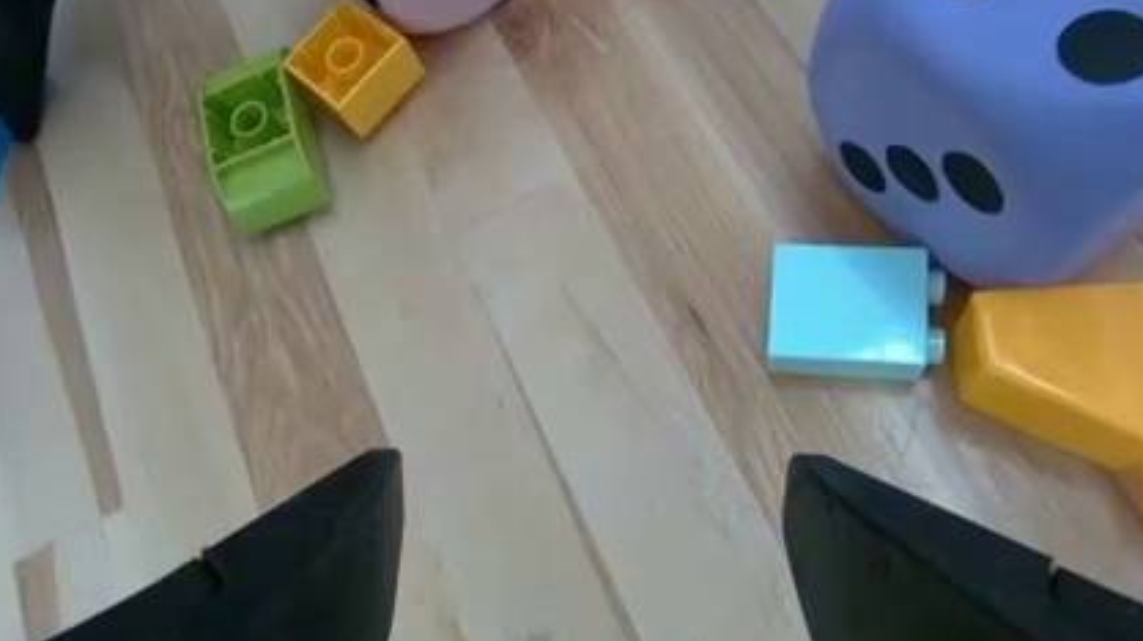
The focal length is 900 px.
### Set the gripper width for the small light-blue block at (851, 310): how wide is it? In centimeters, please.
It measures about 4.4 cm.

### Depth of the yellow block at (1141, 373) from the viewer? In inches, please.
Estimated at 7.6 in.

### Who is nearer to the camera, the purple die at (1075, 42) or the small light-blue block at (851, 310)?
The purple die is nearer.

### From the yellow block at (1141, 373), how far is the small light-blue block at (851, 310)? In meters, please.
Just about 0.064 m.

